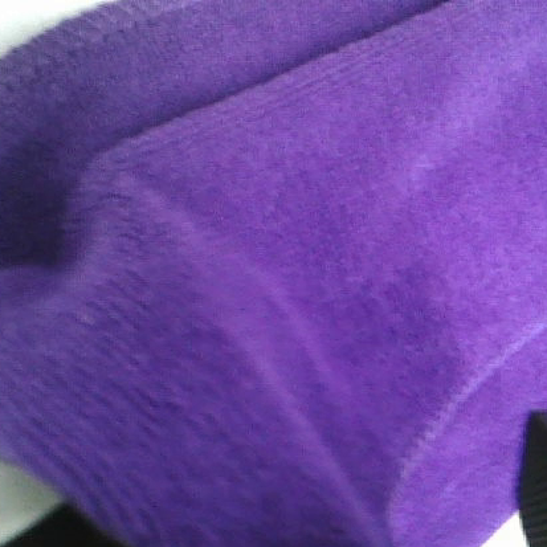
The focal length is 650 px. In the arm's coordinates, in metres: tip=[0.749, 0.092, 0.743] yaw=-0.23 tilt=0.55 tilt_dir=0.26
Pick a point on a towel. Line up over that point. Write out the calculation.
Towel: pixel (335, 265)
Spot straight below the gripper: (334, 443)
Offset right in the picture ≈ -0.002 m
Offset up in the picture ≈ 0.035 m
Picture right, in the arm's axes = (cos(yaw), sin(yaw)) = (cos(-0.23), sin(-0.23)) = (0.974, -0.228)
Picture up, in the arm's axes = (-sin(yaw), cos(yaw)) = (0.228, 0.974)
Move = offset right * picture right + offset up * picture up = -0.002 * (0.974, -0.228) + 0.035 * (0.228, 0.974) = (0.006, 0.035) m
Target = tip + move = (0.749, 0.092) + (0.006, 0.035) = (0.755, 0.127) m
Distance to move = sqrt(0.006^2 + 0.035^2) = 0.036 m
Lined up already (within 0.02 m)? 0.036 >= 0.02, so no
